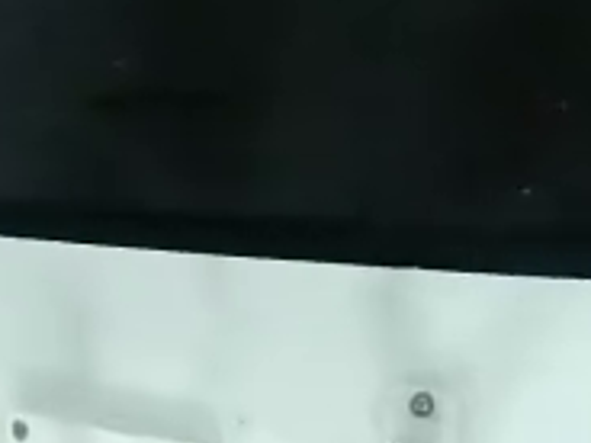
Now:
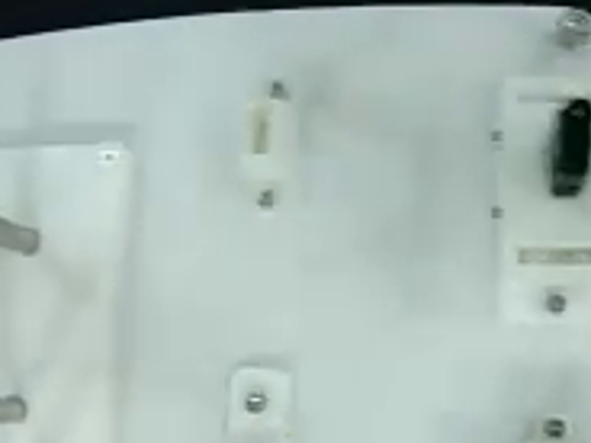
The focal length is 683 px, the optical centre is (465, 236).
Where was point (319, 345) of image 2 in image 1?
out of view
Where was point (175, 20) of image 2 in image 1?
[260, 267]
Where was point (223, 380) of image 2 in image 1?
out of view
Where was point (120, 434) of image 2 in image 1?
out of view
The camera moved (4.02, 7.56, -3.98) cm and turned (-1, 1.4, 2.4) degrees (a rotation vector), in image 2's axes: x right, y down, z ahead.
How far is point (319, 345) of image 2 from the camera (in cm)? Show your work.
Match in image 1: out of view, so can't triangulate
Depth by eye ≈ 17.3 cm
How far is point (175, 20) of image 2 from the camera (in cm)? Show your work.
Match in image 1: (260, 267)
Lens distortion: too large to triangulate
Depth by eye ≈ 19.5 cm
